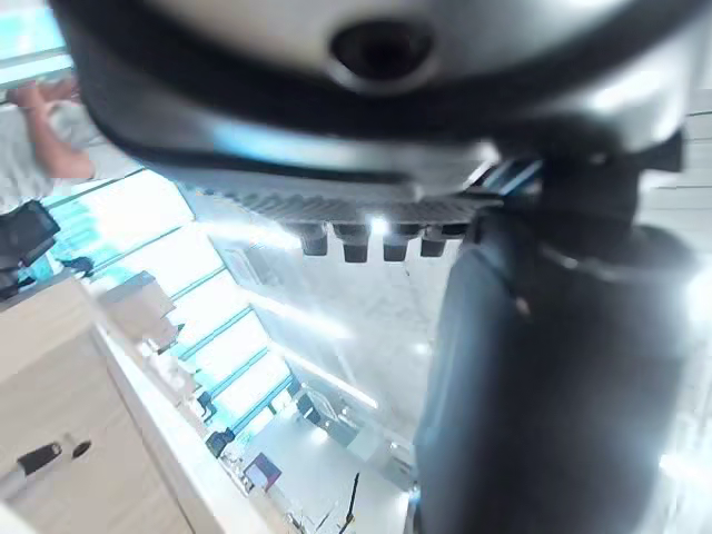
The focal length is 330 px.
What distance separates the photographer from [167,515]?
287 millimetres

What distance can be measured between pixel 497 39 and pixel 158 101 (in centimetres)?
4.4

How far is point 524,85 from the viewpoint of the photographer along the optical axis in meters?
0.04

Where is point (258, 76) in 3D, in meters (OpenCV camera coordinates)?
(-0.015, -0.028, 0.043)

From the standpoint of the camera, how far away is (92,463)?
378mm

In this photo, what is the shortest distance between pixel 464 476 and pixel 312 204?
5.9cm

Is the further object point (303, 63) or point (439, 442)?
point (439, 442)

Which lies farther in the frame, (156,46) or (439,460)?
(439,460)

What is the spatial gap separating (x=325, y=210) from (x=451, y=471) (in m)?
0.06

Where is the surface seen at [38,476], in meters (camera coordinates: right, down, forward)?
(-0.400, 0.226, 0.389)

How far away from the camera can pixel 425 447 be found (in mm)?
71

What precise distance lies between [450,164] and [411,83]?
13mm

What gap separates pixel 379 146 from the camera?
0.161ft

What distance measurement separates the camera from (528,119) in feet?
0.15

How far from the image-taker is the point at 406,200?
6.3cm

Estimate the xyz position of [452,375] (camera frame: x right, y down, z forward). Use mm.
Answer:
(16, 17, 64)

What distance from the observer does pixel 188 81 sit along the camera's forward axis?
43 millimetres

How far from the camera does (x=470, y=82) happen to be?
1.72 inches

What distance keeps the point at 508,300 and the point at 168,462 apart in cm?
39.8
